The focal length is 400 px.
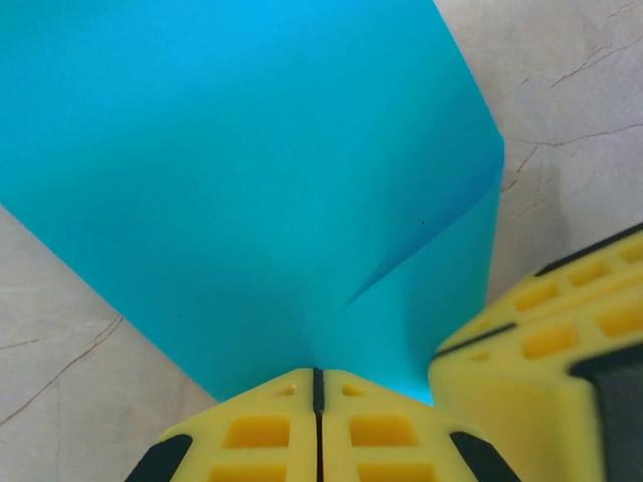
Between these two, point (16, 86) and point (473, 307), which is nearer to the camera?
point (16, 86)

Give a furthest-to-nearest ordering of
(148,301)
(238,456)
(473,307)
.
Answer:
1. (473,307)
2. (148,301)
3. (238,456)

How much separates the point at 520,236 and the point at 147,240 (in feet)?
0.319

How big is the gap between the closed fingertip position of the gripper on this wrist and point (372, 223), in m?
0.042

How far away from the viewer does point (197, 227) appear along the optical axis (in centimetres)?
8.1

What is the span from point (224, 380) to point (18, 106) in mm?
65

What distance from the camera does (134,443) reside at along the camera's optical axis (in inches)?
3.26

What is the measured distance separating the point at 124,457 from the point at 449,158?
3.98 inches

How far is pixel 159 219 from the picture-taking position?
0.078 m

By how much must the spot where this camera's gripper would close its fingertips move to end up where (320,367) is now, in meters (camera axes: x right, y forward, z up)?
(0.000, 0.002, 0.005)

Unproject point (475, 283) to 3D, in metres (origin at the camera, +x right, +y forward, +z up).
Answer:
(0.043, 0.107, -0.011)

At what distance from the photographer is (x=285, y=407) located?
7.1cm

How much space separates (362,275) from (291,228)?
0.069 ft

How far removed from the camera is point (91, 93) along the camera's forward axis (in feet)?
0.233

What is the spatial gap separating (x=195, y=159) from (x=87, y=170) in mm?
19

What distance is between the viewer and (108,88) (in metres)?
0.072

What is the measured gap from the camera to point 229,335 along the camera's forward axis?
0.282ft

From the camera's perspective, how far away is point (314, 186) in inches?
3.47

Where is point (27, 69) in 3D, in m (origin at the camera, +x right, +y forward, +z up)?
(-0.050, 0.067, 0.030)

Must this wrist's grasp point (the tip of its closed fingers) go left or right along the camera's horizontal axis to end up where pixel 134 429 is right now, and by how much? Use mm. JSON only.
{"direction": "left", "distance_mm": 39}

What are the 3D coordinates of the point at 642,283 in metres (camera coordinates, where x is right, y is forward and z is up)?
(0.058, 0.069, -0.007)

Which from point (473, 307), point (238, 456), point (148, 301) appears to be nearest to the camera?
point (238, 456)

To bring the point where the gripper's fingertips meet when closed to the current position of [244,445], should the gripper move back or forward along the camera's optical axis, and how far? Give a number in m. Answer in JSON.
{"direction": "back", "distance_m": 0.021}

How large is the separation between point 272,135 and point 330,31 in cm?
2.6

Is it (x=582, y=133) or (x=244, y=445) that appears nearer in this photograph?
(x=244, y=445)

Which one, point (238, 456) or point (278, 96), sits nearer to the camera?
point (238, 456)

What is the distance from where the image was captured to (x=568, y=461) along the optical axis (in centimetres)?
6.1
